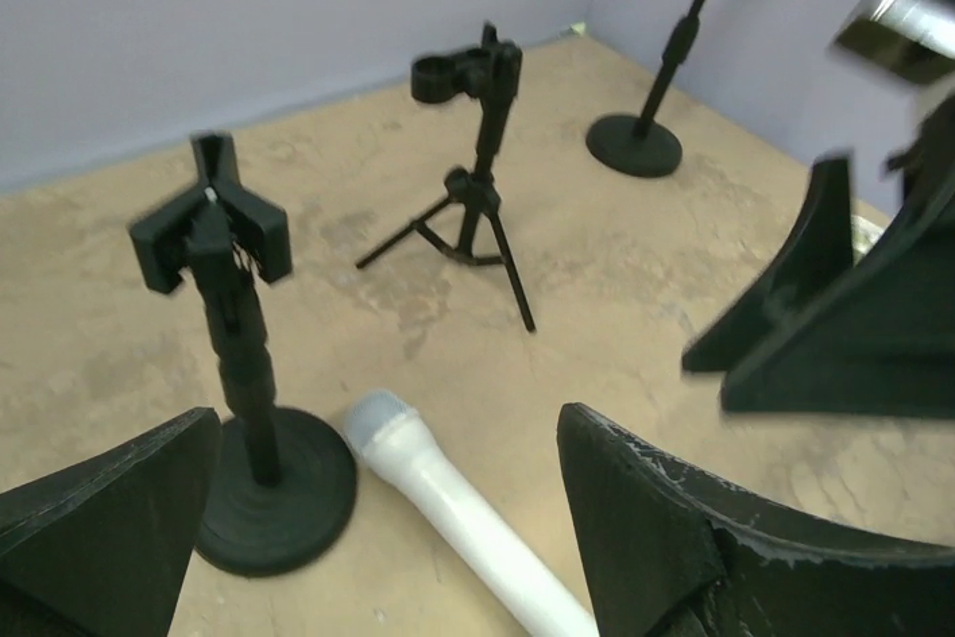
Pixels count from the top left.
In gripper-forward terms, how far away is the white microphone from the tips in mm? Number only. -> 108
In order to align with the white microphone, should the arm translate left or right? -> left
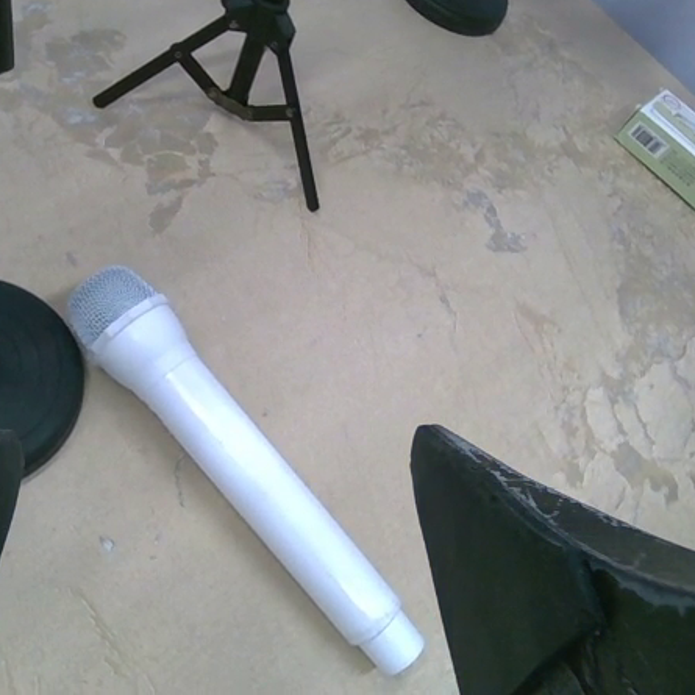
In gripper-forward terms, how far away is the white microphone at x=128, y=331 from the tips in mm? Number only. -> 128
In order to align with the white microphone, should the arm translate left or right? -> left
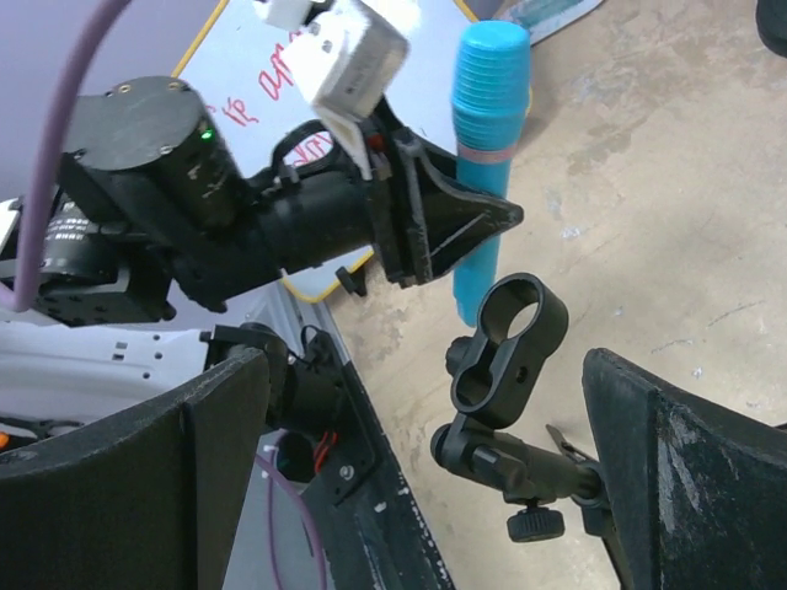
In gripper-forward terms, how far away is the blue microphone from the tips in mm? Number only. -> 184
In order to align with the blue microphone, should the arm translate left or right? -> right
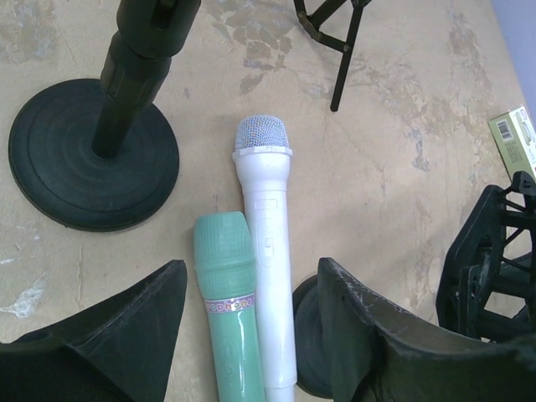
In gripper-forward terms, how far away is the white microphone at x=262, y=154 from the tips in mm? Number only. -> 136
In order to align with the teal microphone at x=225, y=263, should the arm translate left or right? -> left
